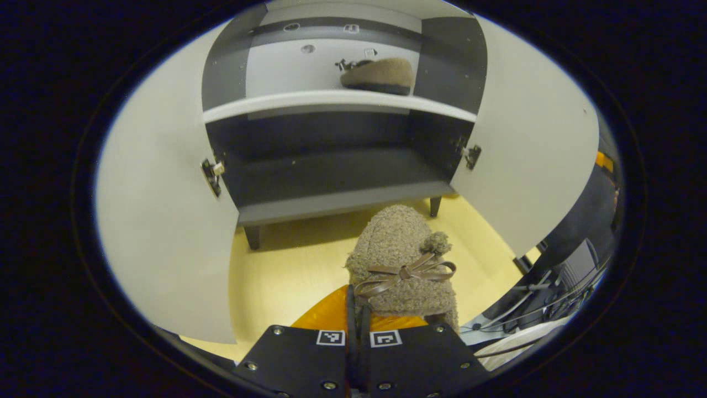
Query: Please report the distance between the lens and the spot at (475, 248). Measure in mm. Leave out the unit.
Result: 271
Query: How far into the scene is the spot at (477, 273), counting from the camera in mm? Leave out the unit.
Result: 227
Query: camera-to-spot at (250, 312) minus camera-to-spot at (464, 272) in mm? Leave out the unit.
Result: -63
